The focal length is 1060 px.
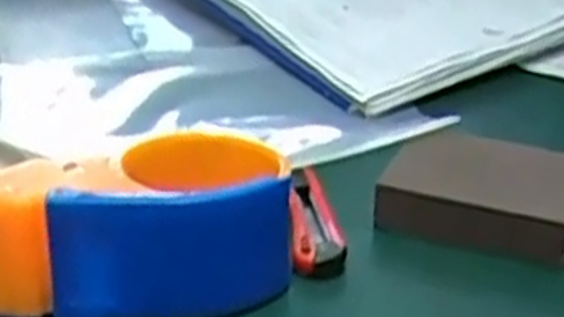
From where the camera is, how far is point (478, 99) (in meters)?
0.681

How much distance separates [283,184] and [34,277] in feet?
0.365

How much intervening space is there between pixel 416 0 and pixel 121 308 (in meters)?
0.377

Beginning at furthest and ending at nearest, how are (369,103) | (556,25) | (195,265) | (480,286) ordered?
(556,25) → (369,103) → (480,286) → (195,265)

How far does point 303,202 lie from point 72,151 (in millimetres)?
191

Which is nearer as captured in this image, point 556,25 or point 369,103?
point 369,103

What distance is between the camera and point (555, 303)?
48.9 cm

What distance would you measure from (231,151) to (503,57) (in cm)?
26.0

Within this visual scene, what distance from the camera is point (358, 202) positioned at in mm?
539

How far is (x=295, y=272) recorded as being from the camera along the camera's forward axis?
0.492 meters

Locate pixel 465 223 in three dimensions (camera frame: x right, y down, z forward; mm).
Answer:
(89, 32, 513)

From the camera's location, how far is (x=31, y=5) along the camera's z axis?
107.7 centimetres

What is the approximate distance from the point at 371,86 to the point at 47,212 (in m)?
0.254

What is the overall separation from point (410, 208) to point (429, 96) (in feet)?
0.532

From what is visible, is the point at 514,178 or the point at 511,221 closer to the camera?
the point at 511,221

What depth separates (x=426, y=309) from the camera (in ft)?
1.623

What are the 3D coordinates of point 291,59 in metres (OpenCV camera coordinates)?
(0.006, -0.064, 0.688)

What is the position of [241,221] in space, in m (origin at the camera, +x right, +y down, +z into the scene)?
(-0.017, 0.027, 0.460)

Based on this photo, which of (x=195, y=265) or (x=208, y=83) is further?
(x=208, y=83)

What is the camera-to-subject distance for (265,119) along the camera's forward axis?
0.648m

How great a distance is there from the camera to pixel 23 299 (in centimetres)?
46.4

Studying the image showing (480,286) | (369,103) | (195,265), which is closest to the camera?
(195,265)

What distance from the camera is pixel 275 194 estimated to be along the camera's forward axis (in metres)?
0.469
